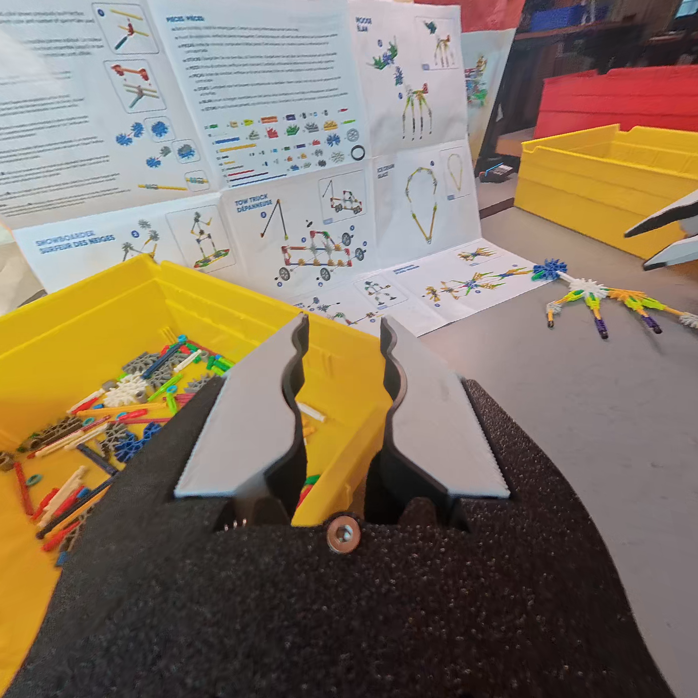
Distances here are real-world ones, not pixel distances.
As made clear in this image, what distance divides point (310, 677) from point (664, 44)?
477.7cm

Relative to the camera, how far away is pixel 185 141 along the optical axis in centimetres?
27.1

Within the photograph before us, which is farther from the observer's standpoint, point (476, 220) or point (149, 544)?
point (476, 220)

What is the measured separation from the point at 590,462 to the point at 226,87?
0.44 metres

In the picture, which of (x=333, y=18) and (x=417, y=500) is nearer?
(x=417, y=500)

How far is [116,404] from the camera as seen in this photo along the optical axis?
281 mm

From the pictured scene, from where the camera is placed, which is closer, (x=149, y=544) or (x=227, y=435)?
(x=149, y=544)

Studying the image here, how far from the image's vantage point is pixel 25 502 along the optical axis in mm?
221

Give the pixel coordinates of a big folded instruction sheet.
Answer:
(264, 113)

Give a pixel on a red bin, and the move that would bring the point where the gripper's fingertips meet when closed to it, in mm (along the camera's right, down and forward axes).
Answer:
(619, 98), offset (493, -442, 381)

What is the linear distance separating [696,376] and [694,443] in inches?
3.13

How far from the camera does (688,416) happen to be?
0.23 m

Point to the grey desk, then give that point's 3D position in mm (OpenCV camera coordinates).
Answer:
(566, 415), at (182, 56, 245)

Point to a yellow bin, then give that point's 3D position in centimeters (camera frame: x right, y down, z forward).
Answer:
[94,302], at (-24.0, -4.4, 27.6)

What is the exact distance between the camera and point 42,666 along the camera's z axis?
1.61 inches

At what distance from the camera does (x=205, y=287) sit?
26.4cm

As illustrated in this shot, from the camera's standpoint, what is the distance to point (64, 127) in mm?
236

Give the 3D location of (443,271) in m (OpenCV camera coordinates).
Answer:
(0.137, -0.113, 0.424)

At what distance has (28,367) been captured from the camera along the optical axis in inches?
9.89

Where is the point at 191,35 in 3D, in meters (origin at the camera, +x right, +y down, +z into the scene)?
(-0.136, -0.270, 0.252)

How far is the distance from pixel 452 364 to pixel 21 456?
1.308 ft
